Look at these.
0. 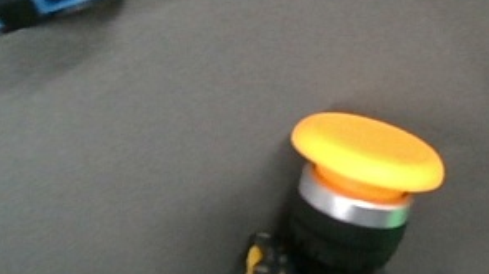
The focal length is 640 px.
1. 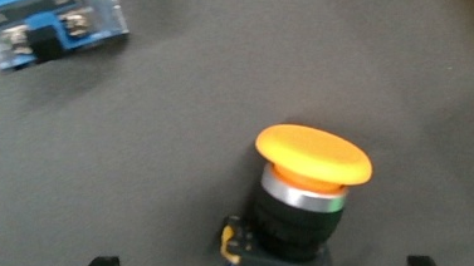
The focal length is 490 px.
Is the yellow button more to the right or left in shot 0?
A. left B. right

B

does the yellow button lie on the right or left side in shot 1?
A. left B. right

B

